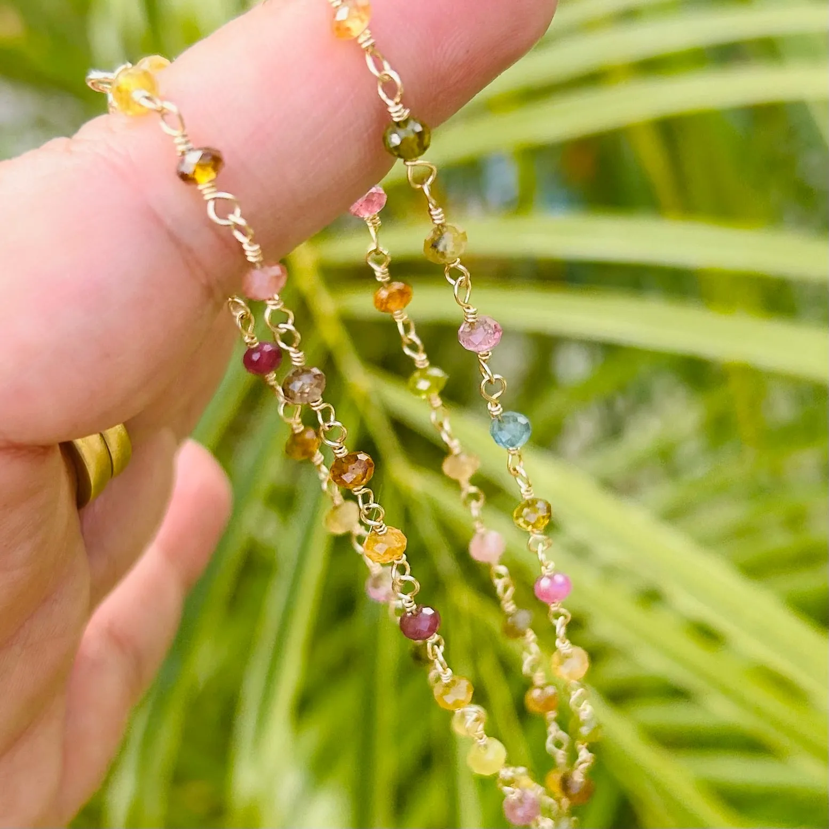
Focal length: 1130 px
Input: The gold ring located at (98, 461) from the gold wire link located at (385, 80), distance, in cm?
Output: 4
